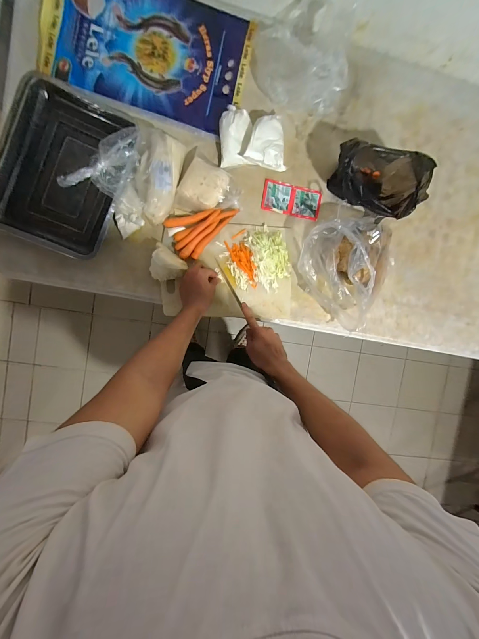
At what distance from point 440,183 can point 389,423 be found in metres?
1.304

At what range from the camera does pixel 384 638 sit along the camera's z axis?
0.464 ft

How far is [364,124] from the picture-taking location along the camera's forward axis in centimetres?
68.6

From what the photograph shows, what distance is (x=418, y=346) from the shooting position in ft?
2.432

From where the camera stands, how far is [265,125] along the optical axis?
1.984ft

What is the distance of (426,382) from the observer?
150.6 cm

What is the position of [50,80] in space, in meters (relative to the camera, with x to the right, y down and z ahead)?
(-0.398, -0.501, 0.544)

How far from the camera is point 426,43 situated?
0.628 m

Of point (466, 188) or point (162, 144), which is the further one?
point (466, 188)

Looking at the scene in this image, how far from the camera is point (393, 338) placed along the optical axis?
743mm

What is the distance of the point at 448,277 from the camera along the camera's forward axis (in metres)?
0.741

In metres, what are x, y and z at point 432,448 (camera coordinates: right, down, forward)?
(1.157, 0.770, 1.550)

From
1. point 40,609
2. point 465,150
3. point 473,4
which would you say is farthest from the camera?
point 465,150

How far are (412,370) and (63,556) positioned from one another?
1743 mm

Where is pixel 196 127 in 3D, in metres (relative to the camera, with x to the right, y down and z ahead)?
(-0.106, -0.468, 0.631)

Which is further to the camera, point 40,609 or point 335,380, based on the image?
point 335,380

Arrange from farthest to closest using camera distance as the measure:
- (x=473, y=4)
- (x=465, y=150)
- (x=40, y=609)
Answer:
(x=465, y=150) → (x=473, y=4) → (x=40, y=609)

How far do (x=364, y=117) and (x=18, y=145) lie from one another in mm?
838

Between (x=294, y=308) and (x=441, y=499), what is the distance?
1.779m

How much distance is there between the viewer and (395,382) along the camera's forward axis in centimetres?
148.8

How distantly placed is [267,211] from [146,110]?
0.363 m

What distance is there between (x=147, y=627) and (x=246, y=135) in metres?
0.772

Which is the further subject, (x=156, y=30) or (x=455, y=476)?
(x=455, y=476)
